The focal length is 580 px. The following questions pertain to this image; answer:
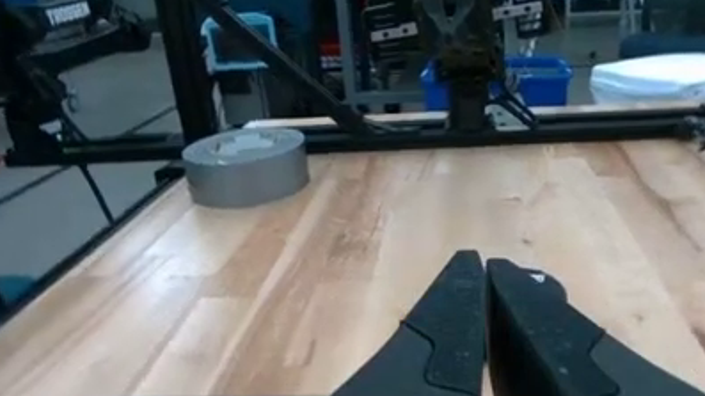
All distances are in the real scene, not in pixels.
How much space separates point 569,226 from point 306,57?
7.155ft

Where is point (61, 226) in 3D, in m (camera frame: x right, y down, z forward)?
(-1.198, 0.116, 2.573)

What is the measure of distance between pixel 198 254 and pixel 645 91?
1533mm

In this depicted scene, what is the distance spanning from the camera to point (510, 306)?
8.1cm

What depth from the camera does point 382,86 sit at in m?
3.021

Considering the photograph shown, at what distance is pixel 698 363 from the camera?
1.053 ft

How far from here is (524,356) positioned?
0.242 feet

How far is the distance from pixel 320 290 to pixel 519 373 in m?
0.383

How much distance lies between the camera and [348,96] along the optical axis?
8.827 feet

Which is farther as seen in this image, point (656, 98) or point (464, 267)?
point (656, 98)

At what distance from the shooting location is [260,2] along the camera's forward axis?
8.035 ft

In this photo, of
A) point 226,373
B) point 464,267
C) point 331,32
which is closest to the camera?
point 464,267

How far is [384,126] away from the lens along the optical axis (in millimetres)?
750

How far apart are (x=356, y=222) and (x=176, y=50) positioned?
354 mm

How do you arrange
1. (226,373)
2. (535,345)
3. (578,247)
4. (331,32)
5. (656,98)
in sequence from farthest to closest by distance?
(331,32) > (656,98) > (578,247) > (226,373) > (535,345)

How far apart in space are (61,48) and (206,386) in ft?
2.092

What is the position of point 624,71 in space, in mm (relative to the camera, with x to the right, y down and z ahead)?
(846, -393, 1684)

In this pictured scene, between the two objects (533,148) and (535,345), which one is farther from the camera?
(533,148)

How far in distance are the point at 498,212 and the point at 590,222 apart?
0.087 m

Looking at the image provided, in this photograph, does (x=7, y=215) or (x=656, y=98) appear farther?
(x=7, y=215)

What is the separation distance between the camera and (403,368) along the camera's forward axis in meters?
0.064

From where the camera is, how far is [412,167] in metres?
0.679

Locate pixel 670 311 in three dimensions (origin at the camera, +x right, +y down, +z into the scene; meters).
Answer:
(0.218, 0.078, 0.370)
